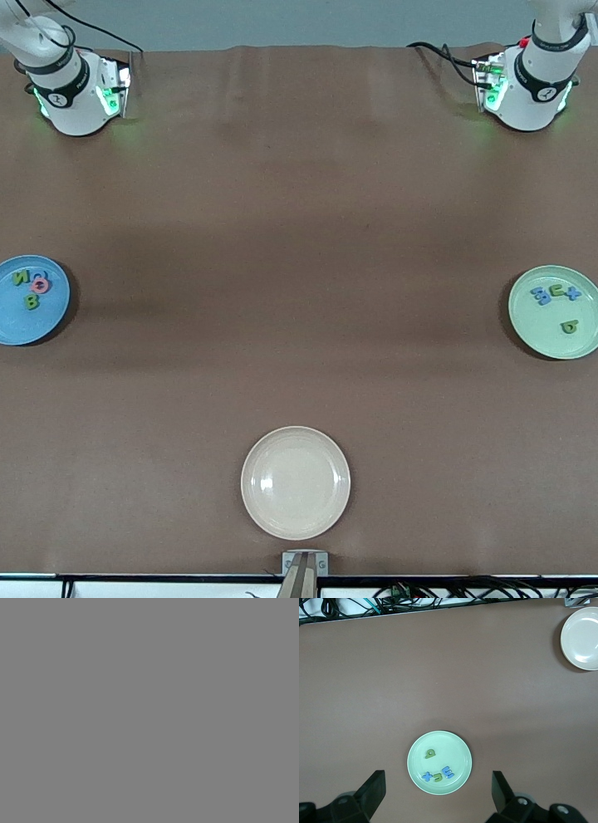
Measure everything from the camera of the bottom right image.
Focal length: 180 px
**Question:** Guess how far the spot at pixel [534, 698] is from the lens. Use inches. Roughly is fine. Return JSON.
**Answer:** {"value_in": 23}

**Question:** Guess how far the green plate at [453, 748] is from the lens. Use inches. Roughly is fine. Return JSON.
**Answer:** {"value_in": 23}

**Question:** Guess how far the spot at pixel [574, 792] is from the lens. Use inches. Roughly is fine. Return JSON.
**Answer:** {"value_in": 24}

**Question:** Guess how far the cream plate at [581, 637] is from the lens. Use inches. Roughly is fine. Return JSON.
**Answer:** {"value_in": 23}

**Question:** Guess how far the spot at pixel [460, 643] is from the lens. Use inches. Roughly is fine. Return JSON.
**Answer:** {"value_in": 23}

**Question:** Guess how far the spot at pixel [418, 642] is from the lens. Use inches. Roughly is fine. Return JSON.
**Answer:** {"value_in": 23}

